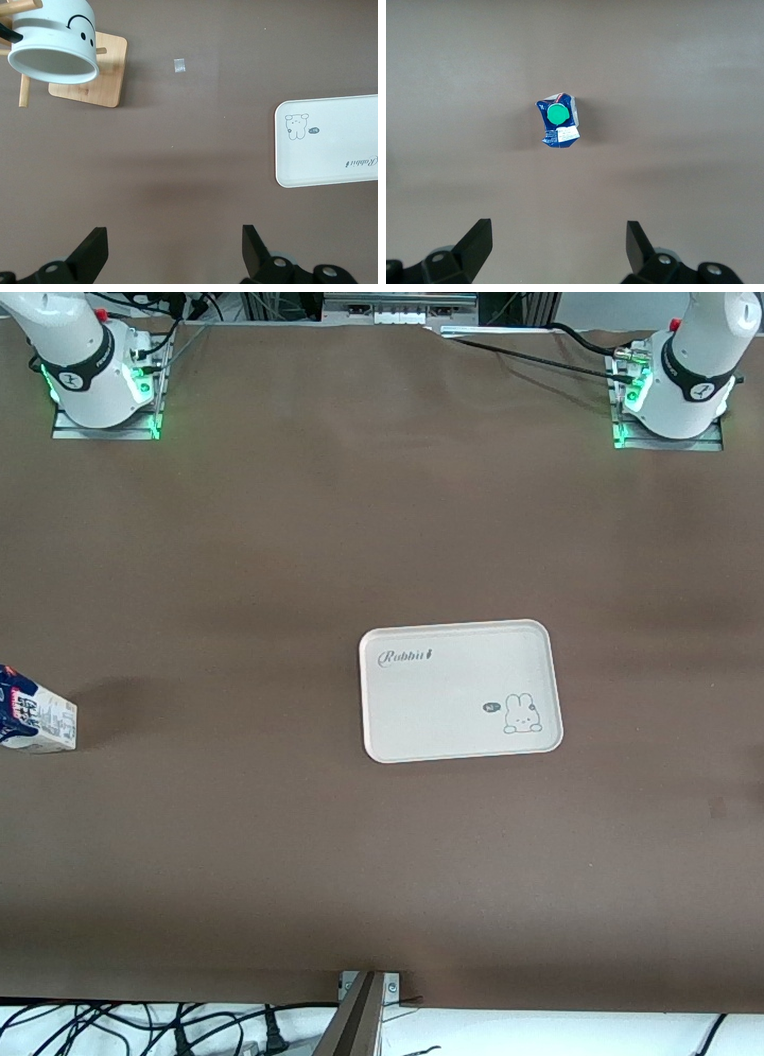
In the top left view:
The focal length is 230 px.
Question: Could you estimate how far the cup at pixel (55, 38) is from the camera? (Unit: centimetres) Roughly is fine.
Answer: 24 cm

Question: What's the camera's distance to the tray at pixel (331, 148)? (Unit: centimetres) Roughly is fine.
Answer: 58 cm

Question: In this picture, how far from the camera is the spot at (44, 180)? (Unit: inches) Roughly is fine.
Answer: 22 in

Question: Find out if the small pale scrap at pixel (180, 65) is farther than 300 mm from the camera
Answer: yep

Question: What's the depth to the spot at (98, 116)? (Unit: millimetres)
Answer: 546 mm

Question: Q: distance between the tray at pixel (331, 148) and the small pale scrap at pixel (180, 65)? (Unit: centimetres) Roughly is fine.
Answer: 43 cm

